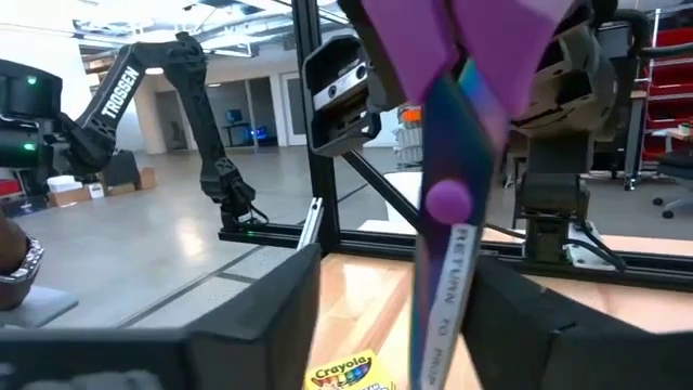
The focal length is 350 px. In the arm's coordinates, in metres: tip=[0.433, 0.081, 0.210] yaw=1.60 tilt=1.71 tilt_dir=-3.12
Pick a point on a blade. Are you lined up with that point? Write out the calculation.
Blade: at (455, 233)
Where the gripper would land, going straight down: below the picture
Gap right in the picture ~ 0.014 m
Gap up in the picture ~ -0.030 m, ignoring height (the point only appears above the landing spot because of the viewpoint)
Picture right, in the arm's axes = (cos(yaw), sin(yaw)) = (cos(1.60), sin(1.60)) = (-0.029, 1.000)
Picture up, in the arm's axes = (-sin(yaw), cos(yaw)) = (-1.000, -0.029)
Move = gap right * picture right + gap up * picture up = 0.014 * (-0.029, 1.000) + (-0.030) * (-1.000, -0.029) = (0.030, 0.015) m
Target = tip + move = (0.433, 0.081) + (0.030, 0.015) = (0.463, 0.096) m
Length of the move = sqrt(0.030**2 + 0.015**2) = 0.034 m
Lined up (within 0.02 m)? 0.034 >= 0.02, so no
